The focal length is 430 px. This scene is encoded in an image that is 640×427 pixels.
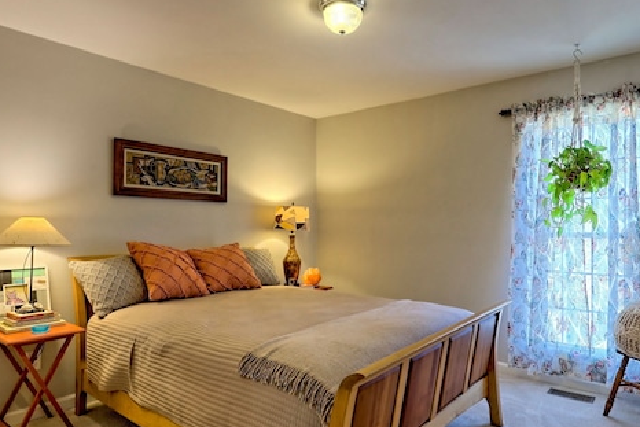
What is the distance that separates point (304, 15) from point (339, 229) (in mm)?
2640

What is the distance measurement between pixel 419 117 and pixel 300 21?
1890 mm

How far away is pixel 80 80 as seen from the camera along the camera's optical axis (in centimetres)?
316

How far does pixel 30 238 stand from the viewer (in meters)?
2.56

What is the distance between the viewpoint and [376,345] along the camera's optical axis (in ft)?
6.16

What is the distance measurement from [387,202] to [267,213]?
126 centimetres

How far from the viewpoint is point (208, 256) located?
341 centimetres

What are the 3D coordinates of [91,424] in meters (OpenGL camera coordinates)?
(-1.44, -1.34, -2.72)

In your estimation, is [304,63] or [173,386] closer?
[173,386]

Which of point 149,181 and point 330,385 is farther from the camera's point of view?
point 149,181

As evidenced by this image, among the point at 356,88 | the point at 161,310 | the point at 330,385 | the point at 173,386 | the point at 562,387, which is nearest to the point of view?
the point at 330,385

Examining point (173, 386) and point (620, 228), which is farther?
point (620, 228)

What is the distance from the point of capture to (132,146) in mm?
3397

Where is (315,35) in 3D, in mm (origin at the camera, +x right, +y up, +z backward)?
(-26, 1165, -2842)

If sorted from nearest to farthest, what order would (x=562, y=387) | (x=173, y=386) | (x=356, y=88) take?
(x=173, y=386) < (x=562, y=387) < (x=356, y=88)

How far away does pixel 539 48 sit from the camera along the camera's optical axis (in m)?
3.00

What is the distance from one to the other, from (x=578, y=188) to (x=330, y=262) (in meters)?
2.72

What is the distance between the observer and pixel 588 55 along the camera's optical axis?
3102 millimetres

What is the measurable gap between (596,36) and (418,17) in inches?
49.7

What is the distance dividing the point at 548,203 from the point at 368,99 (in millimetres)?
1971

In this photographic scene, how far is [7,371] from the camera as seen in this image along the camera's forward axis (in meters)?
2.80

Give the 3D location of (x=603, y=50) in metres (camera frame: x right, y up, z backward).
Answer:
(2.03, 1.16, -3.00)

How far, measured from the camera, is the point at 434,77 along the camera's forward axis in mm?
3622
